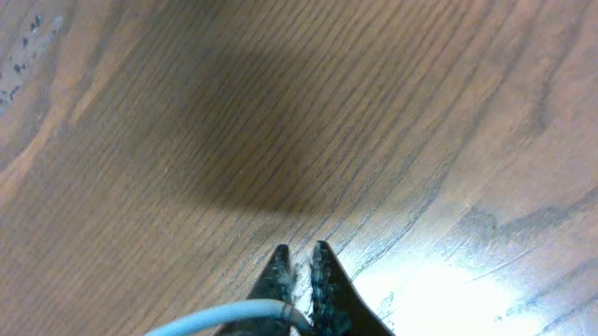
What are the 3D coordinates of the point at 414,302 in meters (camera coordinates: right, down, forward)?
(0.056, 0.065, 0.144)

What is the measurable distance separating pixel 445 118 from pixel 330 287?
0.349 ft

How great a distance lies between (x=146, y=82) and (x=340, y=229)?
0.126 m

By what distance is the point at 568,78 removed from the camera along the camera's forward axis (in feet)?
0.440

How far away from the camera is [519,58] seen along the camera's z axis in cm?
13.6

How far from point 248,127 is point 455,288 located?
0.126m

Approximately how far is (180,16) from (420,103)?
0.128m

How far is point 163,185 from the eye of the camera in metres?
0.158

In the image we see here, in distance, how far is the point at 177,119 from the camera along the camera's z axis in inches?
6.17

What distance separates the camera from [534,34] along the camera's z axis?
13.5cm

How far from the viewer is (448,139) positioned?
0.141 m

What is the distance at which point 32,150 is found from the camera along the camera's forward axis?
0.168 meters

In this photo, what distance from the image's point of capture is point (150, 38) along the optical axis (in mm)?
158

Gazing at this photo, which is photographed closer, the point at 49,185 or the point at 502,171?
the point at 502,171

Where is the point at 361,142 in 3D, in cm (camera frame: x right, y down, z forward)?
(3.1, -1.2, 14.6)

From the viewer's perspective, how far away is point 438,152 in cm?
14.1

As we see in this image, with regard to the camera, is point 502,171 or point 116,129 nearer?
point 502,171

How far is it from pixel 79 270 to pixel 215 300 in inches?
3.10

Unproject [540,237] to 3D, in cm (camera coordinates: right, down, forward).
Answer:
(11.1, 3.2, 13.7)
